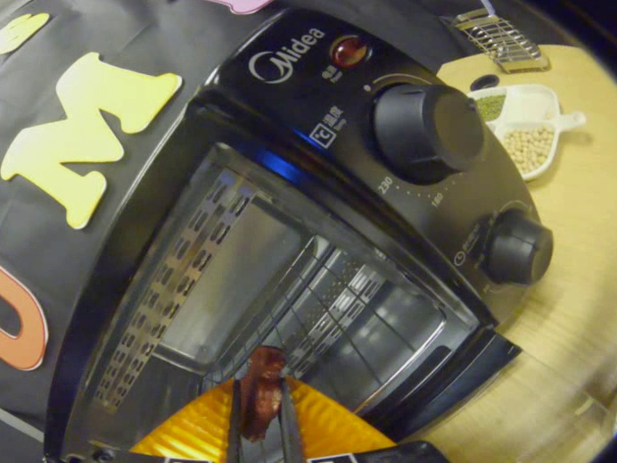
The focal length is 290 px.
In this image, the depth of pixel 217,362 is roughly 0.315 m.
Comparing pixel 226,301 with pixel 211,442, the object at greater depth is pixel 226,301.
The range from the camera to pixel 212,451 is 0.056 m.
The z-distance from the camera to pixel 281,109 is 0.070 m.
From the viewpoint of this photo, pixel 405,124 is 0.072 m away.
